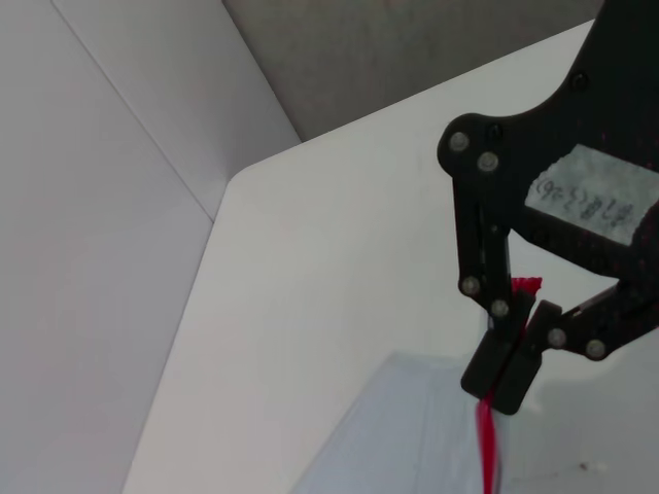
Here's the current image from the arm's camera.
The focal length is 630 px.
I want to know how far pixel (584, 243) is from the camera.
Answer:
It's about 89 millimeters away.
depth of pixel (617, 77)
Answer:
Somewhere near 84 millimeters.
What's the distance from my viewpoint to pixel (644, 364)?
Answer:
266 millimeters from the camera.
Which has the larger depth value, pixel (617, 402) or pixel (654, 187)?
Answer:
Pixel (617, 402) is further away.
Along the viewing direction, how far away is pixel (553, 377)?
Answer:
The depth is 291 millimeters.
Need depth of pixel (173, 340) from the camera.
Answer:
Roughly 484 millimeters.
